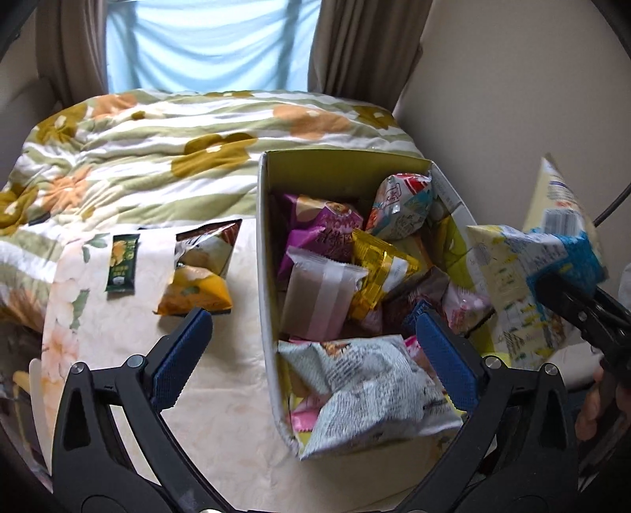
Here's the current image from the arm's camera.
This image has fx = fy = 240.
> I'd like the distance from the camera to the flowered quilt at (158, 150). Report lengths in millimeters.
The estimated depth of the flowered quilt at (158, 150) from the camera is 677 mm.
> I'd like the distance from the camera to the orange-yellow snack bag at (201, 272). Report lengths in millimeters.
The estimated depth of the orange-yellow snack bag at (201, 272) from the camera is 237 mm.
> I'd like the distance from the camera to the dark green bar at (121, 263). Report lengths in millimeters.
The estimated depth of the dark green bar at (121, 263) from the camera is 271 mm.
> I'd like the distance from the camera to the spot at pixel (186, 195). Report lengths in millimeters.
The estimated depth of the spot at pixel (186, 195) from the camera is 589 mm.
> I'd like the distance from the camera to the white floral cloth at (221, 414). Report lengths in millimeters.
The estimated depth of the white floral cloth at (221, 414) from the camera is 207 mm.
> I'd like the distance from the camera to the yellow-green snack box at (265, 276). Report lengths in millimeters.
The estimated depth of the yellow-green snack box at (265, 276) from the camera is 186 mm.
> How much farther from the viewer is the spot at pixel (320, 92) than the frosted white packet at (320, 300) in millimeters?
In this image, the spot at pixel (320, 92) is behind the frosted white packet at (320, 300) by roughly 952 mm.
